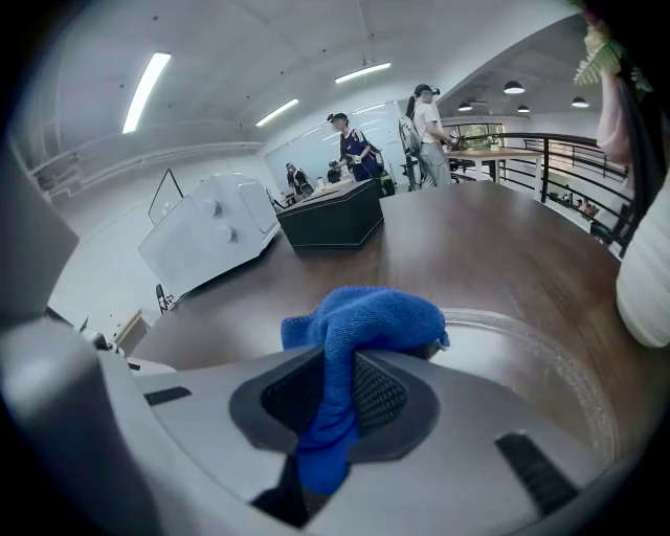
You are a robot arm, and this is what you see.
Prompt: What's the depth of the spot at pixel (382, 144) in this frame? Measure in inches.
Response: 136.0 in

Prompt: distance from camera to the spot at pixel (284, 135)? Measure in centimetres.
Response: 364.9 cm

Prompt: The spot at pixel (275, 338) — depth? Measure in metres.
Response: 0.173 m

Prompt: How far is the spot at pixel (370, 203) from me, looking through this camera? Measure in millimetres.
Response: 291 mm

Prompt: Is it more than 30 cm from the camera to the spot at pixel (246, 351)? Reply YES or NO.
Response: NO

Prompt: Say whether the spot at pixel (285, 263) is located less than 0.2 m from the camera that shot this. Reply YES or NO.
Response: NO

